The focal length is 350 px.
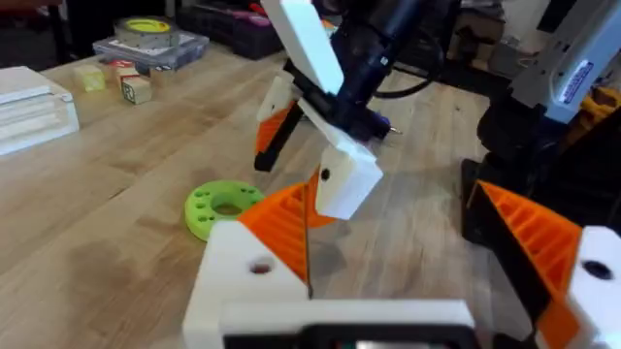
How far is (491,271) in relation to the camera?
39.6cm

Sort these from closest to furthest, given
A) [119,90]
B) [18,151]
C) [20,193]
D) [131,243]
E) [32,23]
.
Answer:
[131,243], [20,193], [18,151], [119,90], [32,23]

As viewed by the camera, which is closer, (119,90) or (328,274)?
(328,274)

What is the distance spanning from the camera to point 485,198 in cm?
17.9

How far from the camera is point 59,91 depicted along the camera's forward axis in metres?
0.443

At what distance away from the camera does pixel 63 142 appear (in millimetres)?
446

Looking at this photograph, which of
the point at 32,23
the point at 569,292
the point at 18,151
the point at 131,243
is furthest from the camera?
the point at 32,23

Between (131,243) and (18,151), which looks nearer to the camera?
(131,243)

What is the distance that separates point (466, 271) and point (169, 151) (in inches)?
15.43

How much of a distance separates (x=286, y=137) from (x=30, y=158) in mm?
304

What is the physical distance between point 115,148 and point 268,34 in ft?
1.566

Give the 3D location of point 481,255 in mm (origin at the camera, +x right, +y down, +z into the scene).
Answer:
(204, 91, 415)

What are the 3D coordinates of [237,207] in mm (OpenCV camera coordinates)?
(-81, 34, 404)

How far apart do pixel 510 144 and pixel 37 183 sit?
537 mm

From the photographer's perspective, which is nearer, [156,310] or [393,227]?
[156,310]

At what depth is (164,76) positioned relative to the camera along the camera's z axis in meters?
0.603

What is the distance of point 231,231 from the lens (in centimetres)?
14.7

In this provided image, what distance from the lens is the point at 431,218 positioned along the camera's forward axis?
1.488 ft

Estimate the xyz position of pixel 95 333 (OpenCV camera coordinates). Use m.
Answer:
(-0.161, 0.118, 0.268)

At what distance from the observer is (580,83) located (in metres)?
0.380

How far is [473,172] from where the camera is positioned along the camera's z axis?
1.781 feet

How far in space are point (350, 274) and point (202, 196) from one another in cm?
17.8

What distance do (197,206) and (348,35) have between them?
0.226 metres
